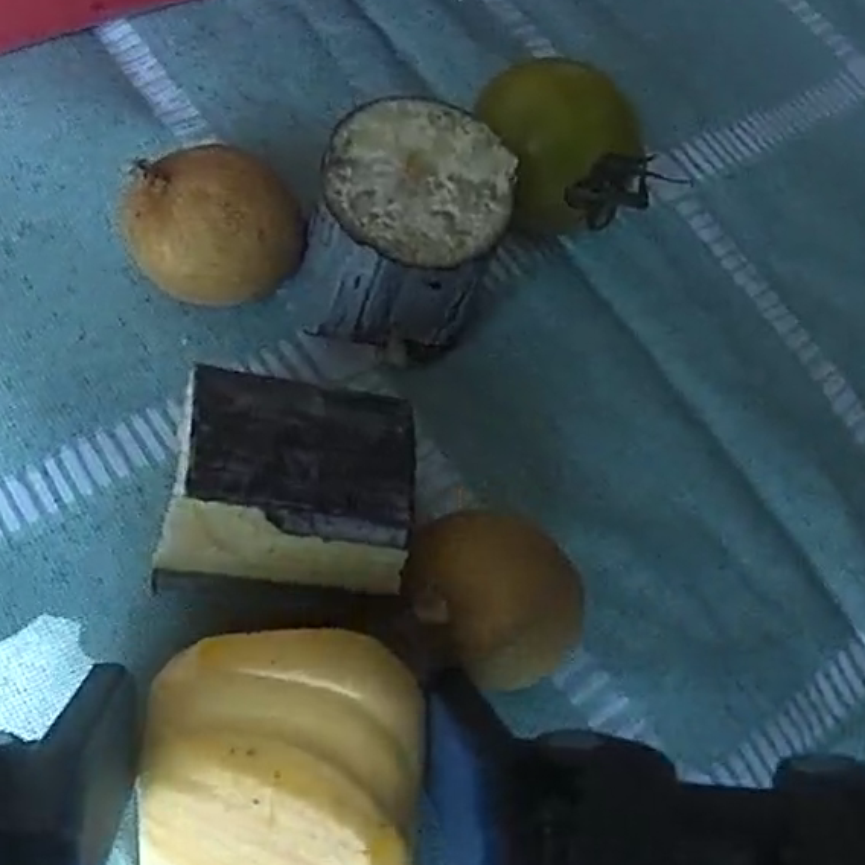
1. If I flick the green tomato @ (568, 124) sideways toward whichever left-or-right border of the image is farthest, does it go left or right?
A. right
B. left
B
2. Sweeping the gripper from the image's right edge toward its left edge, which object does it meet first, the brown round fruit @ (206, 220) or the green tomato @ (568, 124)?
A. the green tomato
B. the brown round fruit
A
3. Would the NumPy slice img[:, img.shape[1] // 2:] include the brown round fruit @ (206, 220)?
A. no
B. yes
A
